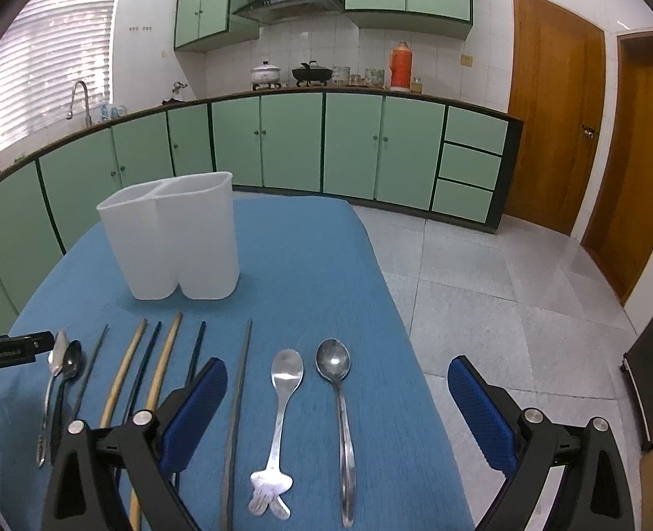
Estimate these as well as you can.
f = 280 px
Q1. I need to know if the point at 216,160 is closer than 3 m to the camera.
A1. yes

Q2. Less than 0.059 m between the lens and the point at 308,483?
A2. no

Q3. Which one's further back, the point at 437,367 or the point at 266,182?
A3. point at 266,182

